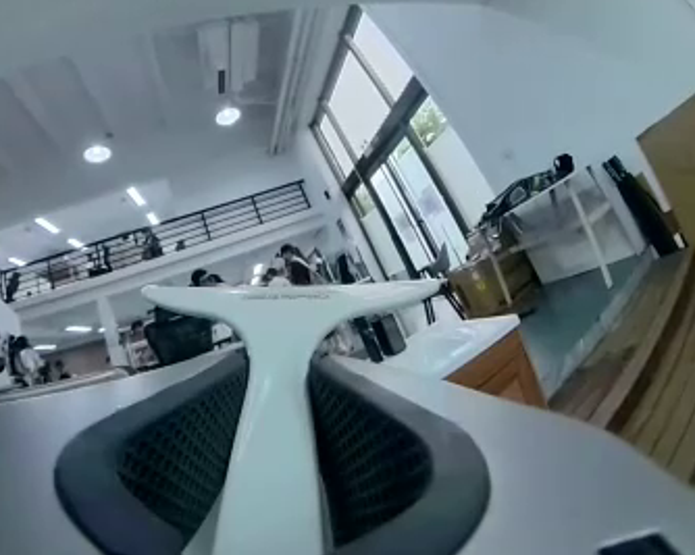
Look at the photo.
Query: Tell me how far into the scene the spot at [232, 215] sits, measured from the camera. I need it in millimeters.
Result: 6602 millimeters
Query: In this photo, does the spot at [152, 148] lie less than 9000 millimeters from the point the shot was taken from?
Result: yes
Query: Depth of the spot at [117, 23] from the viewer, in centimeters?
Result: 94.3 centimeters
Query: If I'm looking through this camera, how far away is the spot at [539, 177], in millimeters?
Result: 2178 millimeters
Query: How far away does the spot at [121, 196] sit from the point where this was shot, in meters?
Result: 5.665 meters
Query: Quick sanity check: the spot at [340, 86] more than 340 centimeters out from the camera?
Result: yes
